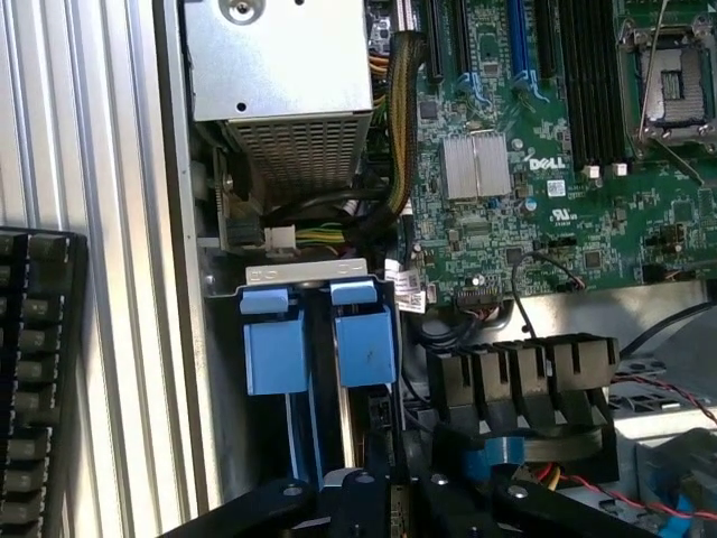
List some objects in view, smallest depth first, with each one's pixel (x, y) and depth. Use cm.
silver heatsink: [290, 81], 15.1 cm
black keyboard: [43, 274], 27.7 cm
silver heatsink: [475, 165], 29.5 cm
black memory slot: [434, 17], 29.7 cm
black memory slot: [462, 34], 30.0 cm
black memory slot: [541, 40], 30.7 cm
black memory slot: [566, 17], 30.9 cm
green motherboard: [620, 200], 31.2 cm
cpu socket: [669, 96], 31.4 cm

